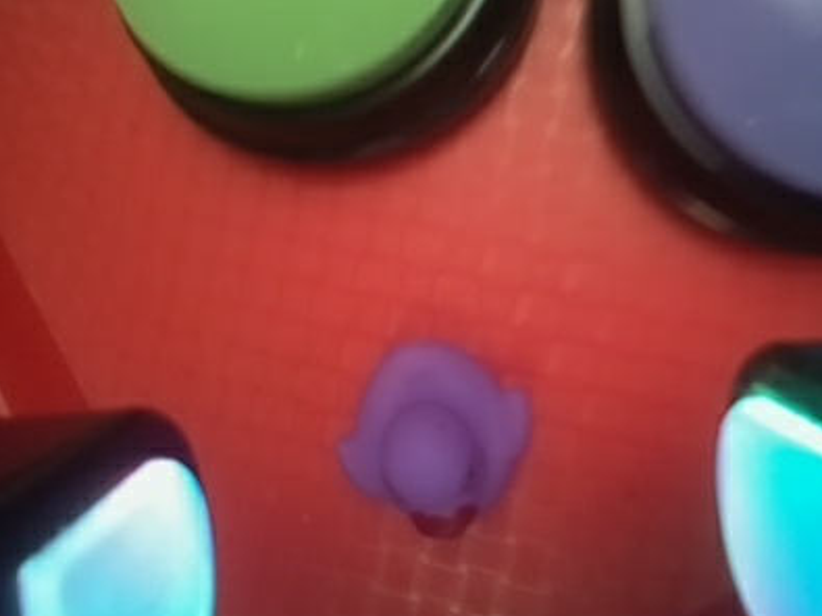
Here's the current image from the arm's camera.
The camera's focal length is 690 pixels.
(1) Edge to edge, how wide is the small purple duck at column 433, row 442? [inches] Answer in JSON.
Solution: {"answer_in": 1.3}
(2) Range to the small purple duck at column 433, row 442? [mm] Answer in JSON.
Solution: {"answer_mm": 117}
